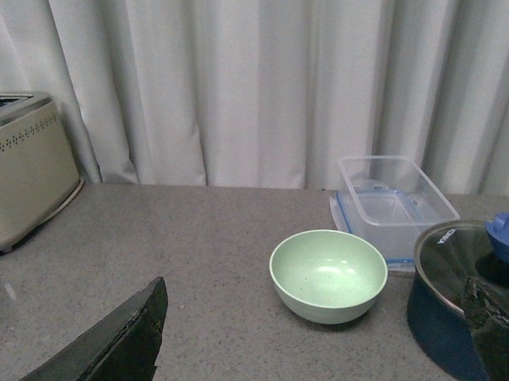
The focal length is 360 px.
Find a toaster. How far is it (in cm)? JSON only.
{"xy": [35, 176], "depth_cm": 57.3}
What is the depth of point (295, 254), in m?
0.463
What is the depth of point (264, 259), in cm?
51.7
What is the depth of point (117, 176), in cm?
71.0
